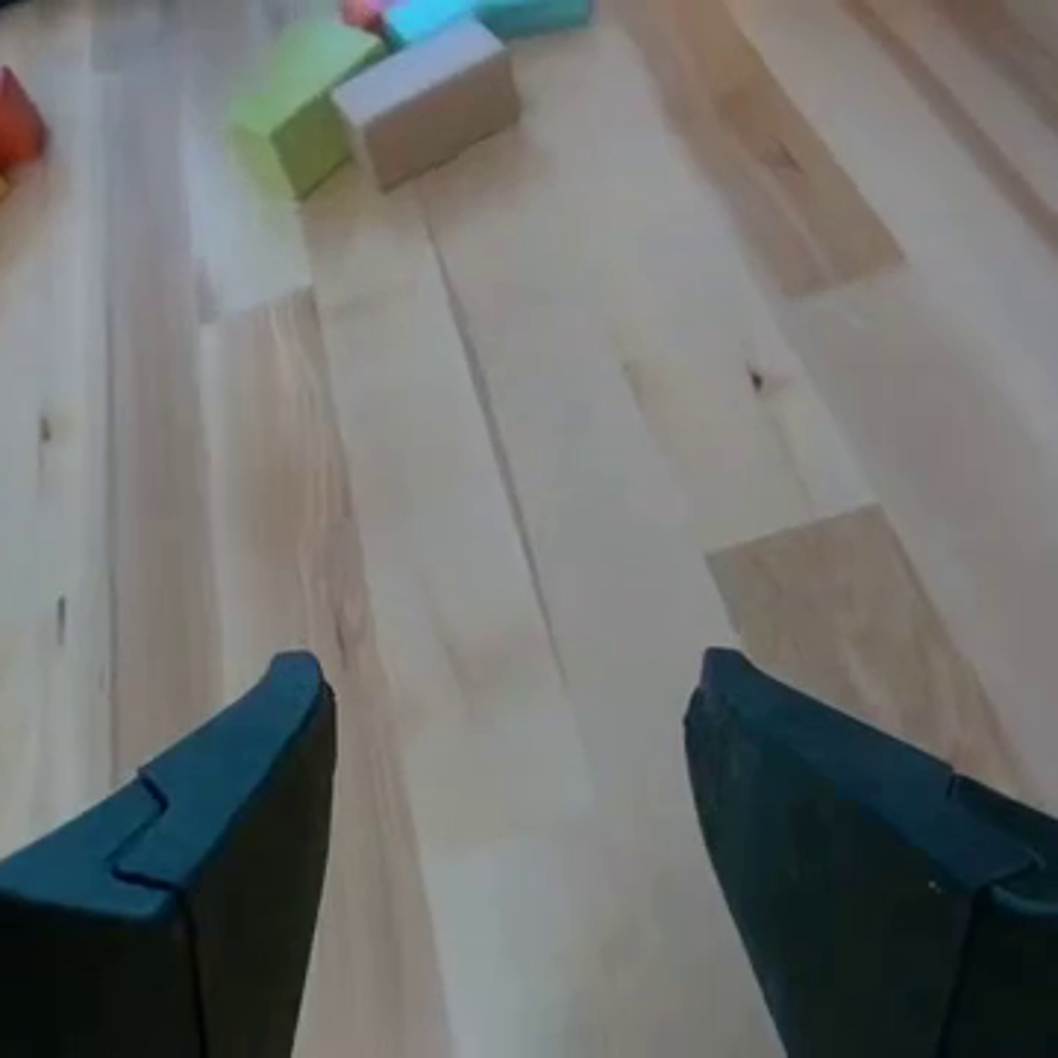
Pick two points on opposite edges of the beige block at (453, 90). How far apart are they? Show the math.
Real span: about 6.2 cm
Edge pixels: (355, 140), (510, 62)
Apparent span = sqrt((510 - 355)^2 + (140 - 62)^2) = 174 px
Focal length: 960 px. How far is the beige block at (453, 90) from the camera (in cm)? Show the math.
Depth = focal length * real span / apparent span = 960 * 6.2 / 174 = 34.2 cm
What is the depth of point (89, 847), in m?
0.06
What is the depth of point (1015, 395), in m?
0.25
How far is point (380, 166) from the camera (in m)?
0.34
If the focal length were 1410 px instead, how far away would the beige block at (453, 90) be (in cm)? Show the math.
Depth = focal length * real span / apparent span = 1410 * 6.2 / 174 = 50.2 cm
